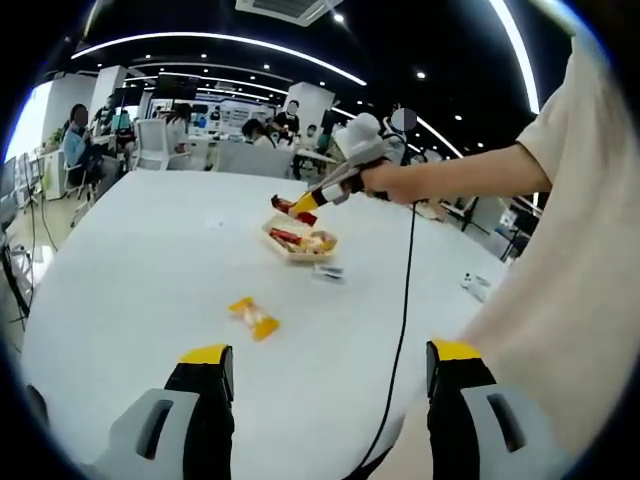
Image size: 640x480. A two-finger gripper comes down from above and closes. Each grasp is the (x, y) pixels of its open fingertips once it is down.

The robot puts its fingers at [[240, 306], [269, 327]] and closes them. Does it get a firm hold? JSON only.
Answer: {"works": false, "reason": "slips"}

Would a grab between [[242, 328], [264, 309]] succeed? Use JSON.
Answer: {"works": true}

